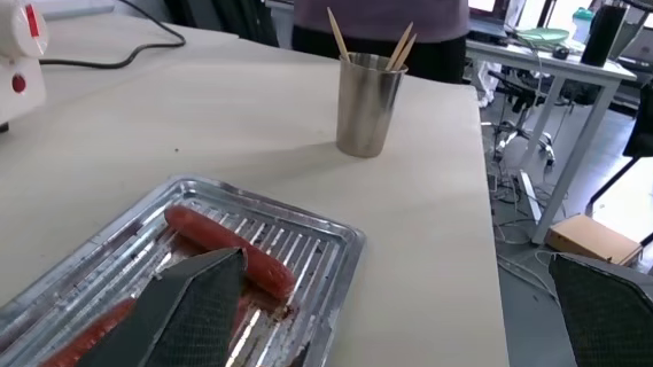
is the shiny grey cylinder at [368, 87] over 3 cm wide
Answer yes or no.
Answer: yes
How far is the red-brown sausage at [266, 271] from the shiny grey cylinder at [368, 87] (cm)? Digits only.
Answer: 23.2
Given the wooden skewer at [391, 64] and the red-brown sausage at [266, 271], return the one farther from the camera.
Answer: wooden skewer
